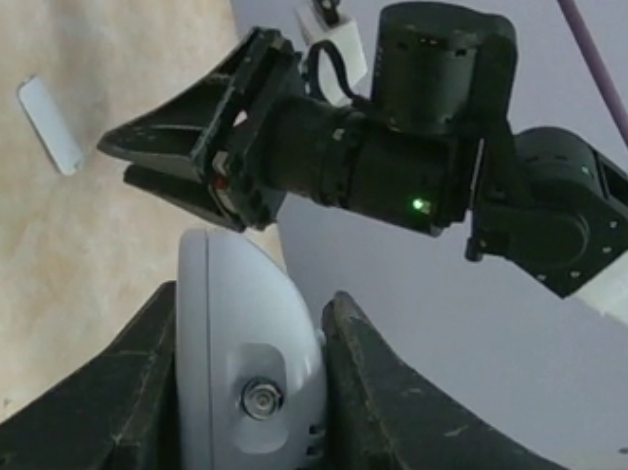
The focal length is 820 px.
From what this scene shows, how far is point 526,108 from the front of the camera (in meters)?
0.82

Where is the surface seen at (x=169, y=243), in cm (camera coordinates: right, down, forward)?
(-11.1, 0.6, 61.8)

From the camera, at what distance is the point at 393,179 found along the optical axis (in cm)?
43.7

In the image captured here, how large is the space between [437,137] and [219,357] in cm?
32.9

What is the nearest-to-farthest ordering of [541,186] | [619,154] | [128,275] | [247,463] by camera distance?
[247,463] < [541,186] < [128,275] < [619,154]

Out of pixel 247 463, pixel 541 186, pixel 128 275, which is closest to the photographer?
pixel 247 463

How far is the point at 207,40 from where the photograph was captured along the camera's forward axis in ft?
2.43

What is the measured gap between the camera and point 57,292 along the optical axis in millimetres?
475

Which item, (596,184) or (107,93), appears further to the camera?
(107,93)

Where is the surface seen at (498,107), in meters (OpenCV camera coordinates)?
(0.090, -0.064, 0.412)

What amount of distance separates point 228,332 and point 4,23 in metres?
0.41

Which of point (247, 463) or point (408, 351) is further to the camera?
point (408, 351)

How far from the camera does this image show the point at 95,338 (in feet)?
1.66

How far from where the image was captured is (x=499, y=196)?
42.1 centimetres

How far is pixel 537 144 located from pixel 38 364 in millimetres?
298

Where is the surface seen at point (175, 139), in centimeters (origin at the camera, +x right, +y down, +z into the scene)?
(-8.1, -5.6, 46.9)

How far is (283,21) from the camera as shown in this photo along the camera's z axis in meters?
0.86

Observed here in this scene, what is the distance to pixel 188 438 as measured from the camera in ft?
0.34

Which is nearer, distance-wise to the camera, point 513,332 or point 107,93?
point 107,93

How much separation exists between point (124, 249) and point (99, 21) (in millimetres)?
161

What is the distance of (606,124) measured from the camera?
803 millimetres

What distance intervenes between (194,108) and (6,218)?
12.4 centimetres

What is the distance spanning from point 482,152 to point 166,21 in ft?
1.11
